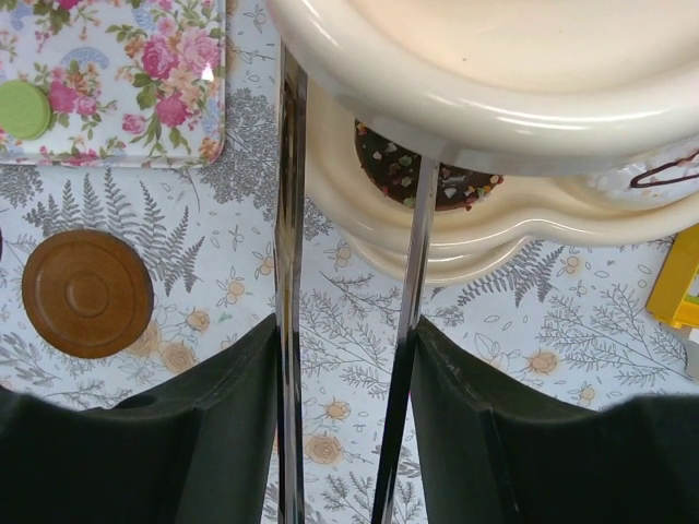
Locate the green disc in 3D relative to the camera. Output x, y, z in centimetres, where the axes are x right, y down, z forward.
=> (-26.0, -12.6, 34.0)
